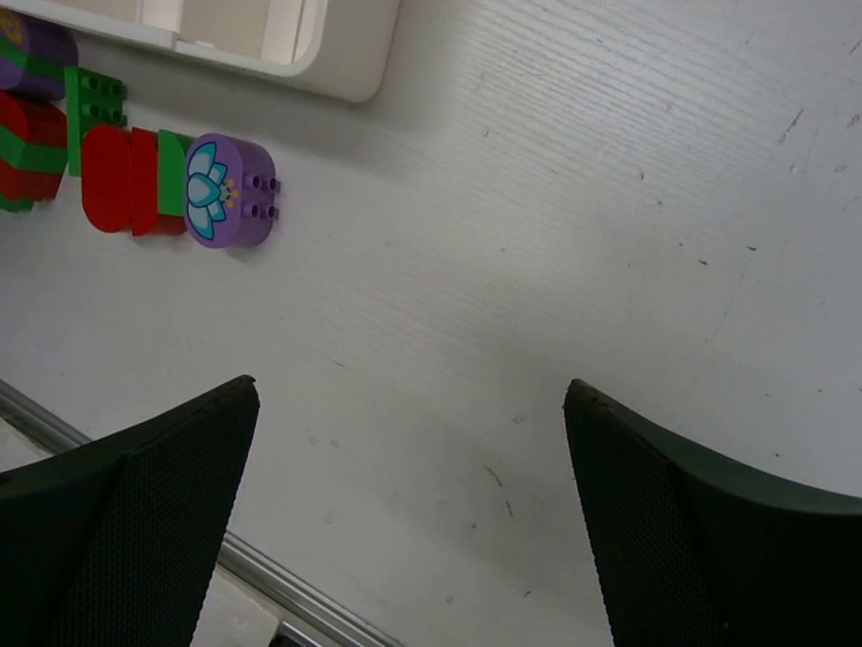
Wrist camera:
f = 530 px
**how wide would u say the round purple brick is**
Approx. 5.1 cm.

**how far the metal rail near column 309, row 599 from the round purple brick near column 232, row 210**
Approx. 26.6 cm.

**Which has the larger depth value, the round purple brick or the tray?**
The round purple brick.

